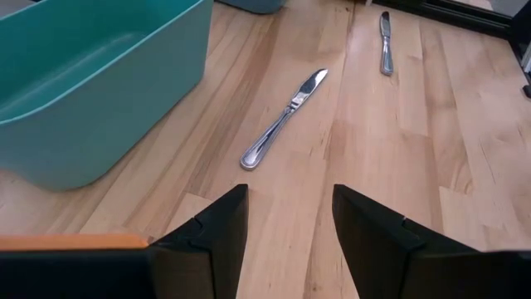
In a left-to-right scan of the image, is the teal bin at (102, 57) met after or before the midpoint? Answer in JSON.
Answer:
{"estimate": "before"}
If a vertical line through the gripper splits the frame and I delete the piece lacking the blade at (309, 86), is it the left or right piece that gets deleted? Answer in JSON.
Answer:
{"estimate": "left"}
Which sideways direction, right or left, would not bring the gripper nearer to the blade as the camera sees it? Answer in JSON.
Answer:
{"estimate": "left"}
